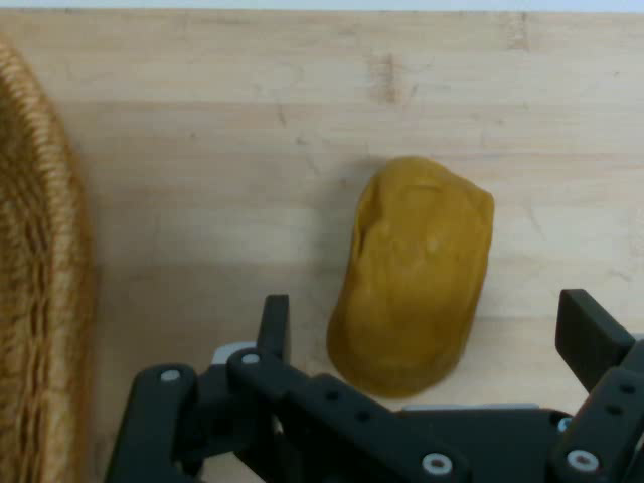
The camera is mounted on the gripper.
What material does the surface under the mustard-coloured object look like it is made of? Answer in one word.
Wood

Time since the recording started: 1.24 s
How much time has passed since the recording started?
1.24 s have passed since the recording started.

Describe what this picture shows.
A brownish-yellow, rounded oblong object lies on a light wooden surface, with a woven basket partly in view on the left and black gripper parts at the bottom.

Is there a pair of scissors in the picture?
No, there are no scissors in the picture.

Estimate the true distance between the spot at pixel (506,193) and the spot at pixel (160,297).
Approximately 15.8 cm

